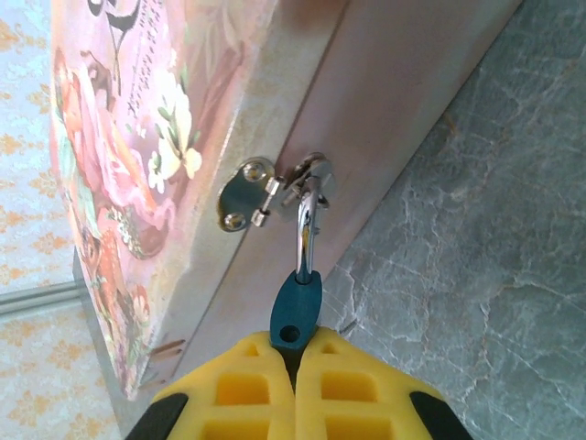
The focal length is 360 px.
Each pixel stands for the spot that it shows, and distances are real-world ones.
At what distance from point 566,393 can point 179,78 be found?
141 millimetres

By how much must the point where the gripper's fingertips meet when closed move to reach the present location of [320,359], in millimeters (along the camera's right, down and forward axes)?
(5, -5, -18)

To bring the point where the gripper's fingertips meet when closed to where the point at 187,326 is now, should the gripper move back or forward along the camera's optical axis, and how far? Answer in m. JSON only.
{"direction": "forward", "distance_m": 0.027}

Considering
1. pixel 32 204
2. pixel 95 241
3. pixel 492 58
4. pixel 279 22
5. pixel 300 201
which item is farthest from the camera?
pixel 32 204

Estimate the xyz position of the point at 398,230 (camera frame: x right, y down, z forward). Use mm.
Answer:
(41, 5, 144)

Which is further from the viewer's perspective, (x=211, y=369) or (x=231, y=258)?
(x=231, y=258)

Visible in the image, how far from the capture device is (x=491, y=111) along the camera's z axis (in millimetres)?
114

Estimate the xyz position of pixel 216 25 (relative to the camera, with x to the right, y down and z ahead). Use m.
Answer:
(-0.016, -0.039, 0.073)

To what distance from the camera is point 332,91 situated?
81 millimetres

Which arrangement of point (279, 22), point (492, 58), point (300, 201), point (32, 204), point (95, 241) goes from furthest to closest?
point (32, 204) → point (95, 241) → point (492, 58) → point (300, 201) → point (279, 22)

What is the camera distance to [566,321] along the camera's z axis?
10.5 centimetres

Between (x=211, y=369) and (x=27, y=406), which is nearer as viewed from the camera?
(x=211, y=369)

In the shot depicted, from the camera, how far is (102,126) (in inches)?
5.33

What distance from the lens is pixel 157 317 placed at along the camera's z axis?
0.368ft

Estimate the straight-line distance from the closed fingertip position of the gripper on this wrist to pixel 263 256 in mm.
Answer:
31

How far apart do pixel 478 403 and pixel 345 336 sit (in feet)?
0.203

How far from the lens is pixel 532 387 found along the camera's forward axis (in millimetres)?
114

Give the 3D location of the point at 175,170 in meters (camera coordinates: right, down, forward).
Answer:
(-0.031, -0.012, 0.093)

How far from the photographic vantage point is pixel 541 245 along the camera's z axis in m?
0.108

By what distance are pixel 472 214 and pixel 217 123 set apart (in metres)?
0.092

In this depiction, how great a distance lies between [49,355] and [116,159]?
2.291 feet

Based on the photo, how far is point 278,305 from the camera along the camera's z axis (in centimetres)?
8.6

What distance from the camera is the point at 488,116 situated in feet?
0.377

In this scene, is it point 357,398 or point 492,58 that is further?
point 492,58

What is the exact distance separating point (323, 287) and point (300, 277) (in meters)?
0.093

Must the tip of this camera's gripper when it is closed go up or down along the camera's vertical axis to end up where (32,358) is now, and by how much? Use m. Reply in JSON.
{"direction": "down", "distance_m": 0.216}

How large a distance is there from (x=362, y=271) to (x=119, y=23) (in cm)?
13.0
